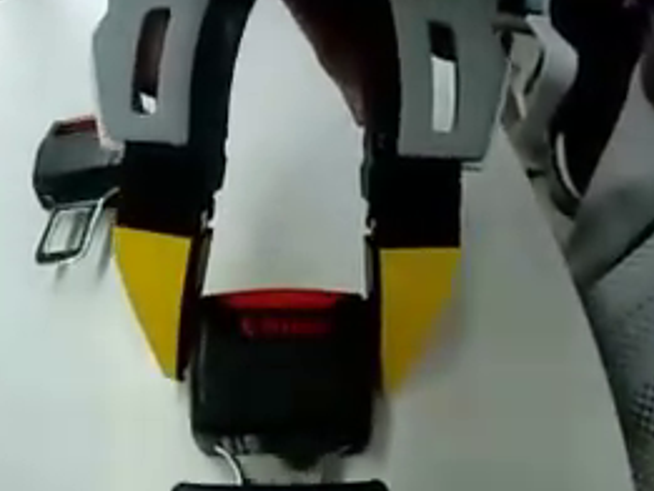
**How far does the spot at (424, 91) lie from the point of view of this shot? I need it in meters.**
0.131 m.

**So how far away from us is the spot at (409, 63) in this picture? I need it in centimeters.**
12.9 cm.

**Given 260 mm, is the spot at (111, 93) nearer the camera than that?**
Yes.

